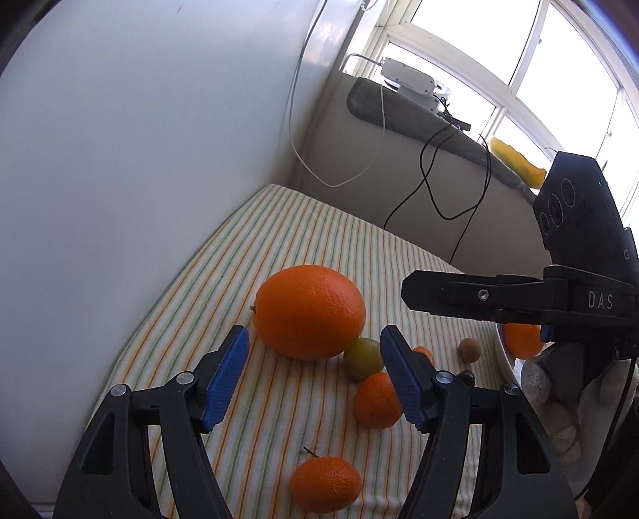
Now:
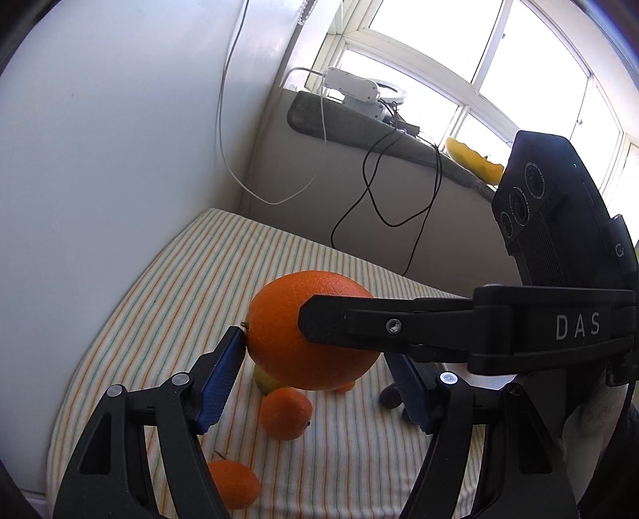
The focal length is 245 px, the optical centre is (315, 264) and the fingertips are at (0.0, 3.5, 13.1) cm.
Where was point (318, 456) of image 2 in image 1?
[404, 443]
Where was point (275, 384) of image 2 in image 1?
[371, 369]
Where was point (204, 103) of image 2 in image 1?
[278, 78]
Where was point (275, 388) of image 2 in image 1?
[371, 374]
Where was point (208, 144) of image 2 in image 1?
[277, 120]
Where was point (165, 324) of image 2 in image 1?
[238, 300]
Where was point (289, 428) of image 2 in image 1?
[386, 416]
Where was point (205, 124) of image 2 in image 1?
[276, 100]
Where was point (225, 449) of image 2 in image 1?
[314, 443]
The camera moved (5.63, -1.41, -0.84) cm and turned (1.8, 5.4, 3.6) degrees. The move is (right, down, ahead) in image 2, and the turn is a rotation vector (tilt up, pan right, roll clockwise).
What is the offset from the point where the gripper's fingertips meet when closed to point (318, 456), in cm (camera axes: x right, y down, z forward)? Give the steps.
Same point in image 1: (404, 443)
Lens distortion: too large to triangulate
Estimated depth ~ 14.0 cm
Right of the camera ~ 0.3 cm
Down from the camera ~ 14.2 cm
From the fingertips = (right, down, depth) - fingertips = (0.3, 14.2, 14.0) - (0.0, 3.5, 13.1) = (0.3, 10.7, 0.9) cm
Is that point where the fingertips would close? no
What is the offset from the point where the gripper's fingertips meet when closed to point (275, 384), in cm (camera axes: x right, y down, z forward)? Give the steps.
Same point in image 1: (371, 369)
Lens distortion: too large to triangulate
Estimated depth ~ 16.0 cm
Right of the camera ~ -2.8 cm
Down from the camera ~ 8.7 cm
From the fingertips = (right, down, depth) - fingertips = (-2.8, 8.7, 16.0) - (0.0, 3.5, 13.1) = (-2.8, 5.2, 2.9) cm
Is that point where the fingertips would close? no
